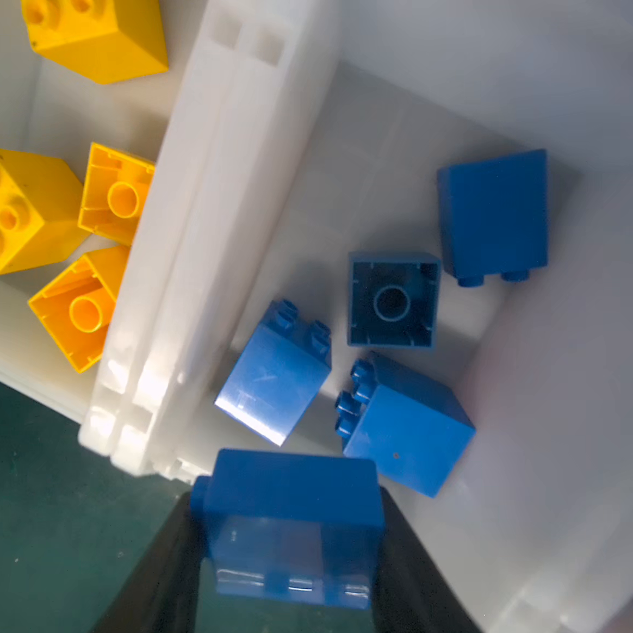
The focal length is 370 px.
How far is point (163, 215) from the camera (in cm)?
8.8
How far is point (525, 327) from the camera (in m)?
0.14
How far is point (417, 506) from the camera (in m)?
0.15
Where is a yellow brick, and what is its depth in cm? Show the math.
Location: (104, 37)
Edges: (30, 41), (163, 41)
Size in pixels = 163 - 30 = 133 px
Actual size ≈ 4.5 cm
Distance from the camera = focal length * actual size / size in pixels = 370 * 4.5 / 133 = 12.5 cm
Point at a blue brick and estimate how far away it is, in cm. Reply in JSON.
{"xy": [491, 193], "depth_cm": 12.9}
